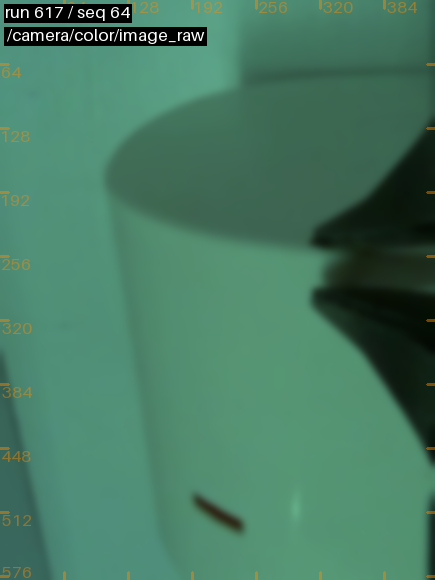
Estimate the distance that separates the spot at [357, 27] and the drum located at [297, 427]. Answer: approximately 10.0 inches
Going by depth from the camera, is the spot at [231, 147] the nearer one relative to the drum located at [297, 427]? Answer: nope
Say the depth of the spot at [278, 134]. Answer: approximately 9.0 inches
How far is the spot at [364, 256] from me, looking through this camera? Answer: approximately 5.8 inches
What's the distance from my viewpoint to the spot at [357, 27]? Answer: approximately 13.3 inches
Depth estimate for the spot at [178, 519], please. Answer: approximately 9.5 inches
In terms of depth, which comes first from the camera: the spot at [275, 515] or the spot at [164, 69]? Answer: the spot at [275, 515]
